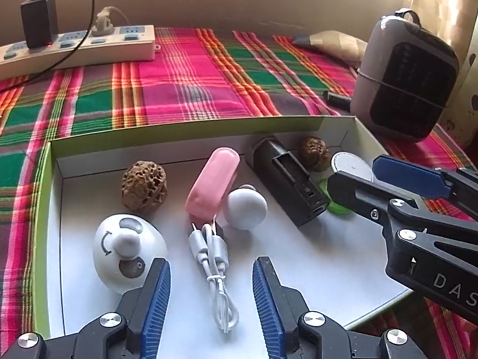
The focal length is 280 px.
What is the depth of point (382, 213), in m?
0.117
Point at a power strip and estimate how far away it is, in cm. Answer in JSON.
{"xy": [130, 44], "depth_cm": 29.2}
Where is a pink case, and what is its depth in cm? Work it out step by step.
Pixel: (214, 182)
Edges: (195, 220), (230, 148)
Apparent size = √((230 - 195)² + (220 - 148)²) = 80 px
Actual size ≈ 5.0 cm
Depth = focal length · actual size / apparent size = 280 · 5.0 / 80 = 17.5 cm
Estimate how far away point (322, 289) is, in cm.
15.2
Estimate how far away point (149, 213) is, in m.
0.170
